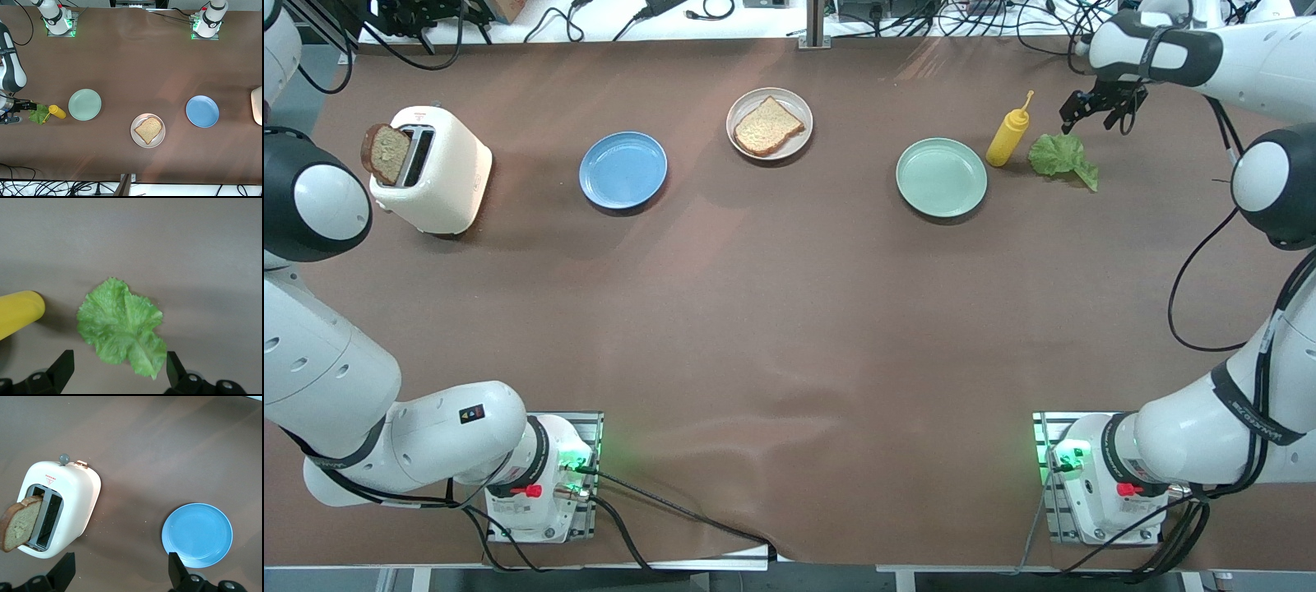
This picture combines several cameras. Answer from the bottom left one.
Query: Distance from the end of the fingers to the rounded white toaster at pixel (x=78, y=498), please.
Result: 8.7 inches
